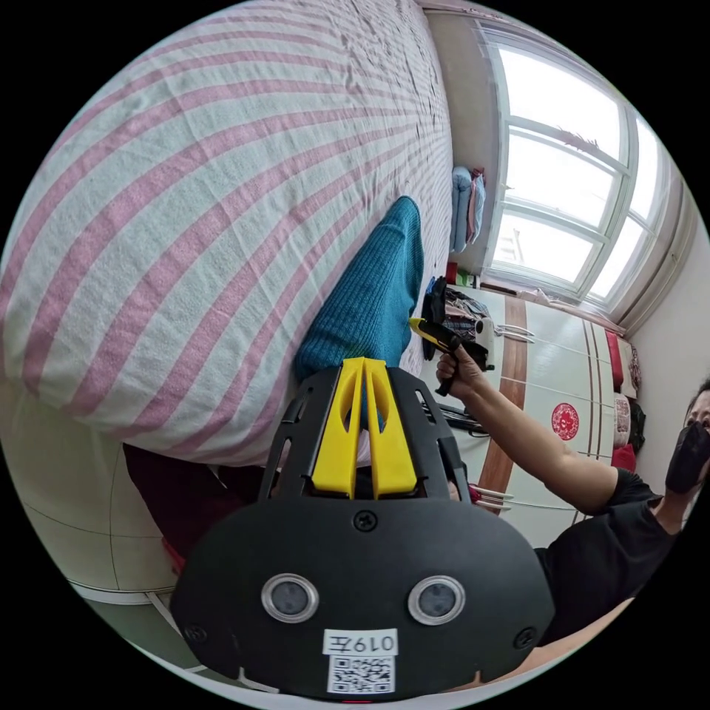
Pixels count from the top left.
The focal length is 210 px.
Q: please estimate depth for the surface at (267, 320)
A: 0.107m
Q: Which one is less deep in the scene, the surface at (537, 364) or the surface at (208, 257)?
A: The surface at (208, 257)
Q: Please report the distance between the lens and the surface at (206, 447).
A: 0.093m
